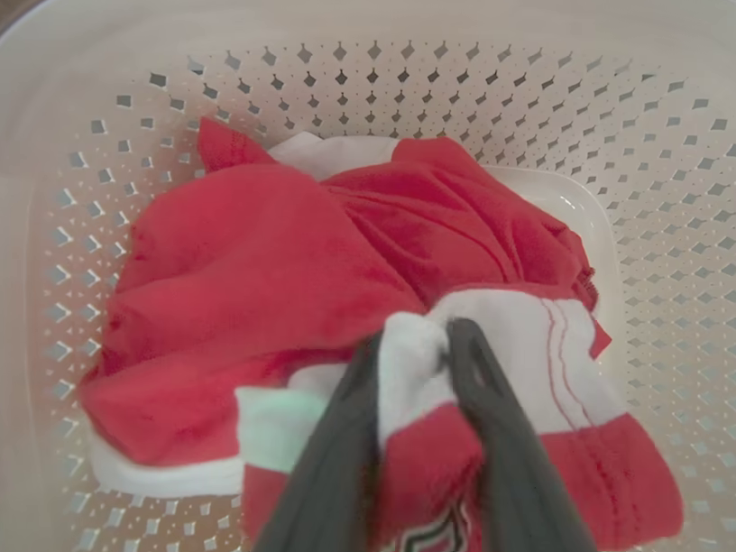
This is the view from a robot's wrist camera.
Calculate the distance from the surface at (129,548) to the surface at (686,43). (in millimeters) About 273 mm.
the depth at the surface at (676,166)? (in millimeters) About 185 mm.
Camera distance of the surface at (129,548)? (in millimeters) About 160 mm.
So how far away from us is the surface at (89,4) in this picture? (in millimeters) About 144 mm.
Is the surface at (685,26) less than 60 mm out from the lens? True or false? False.
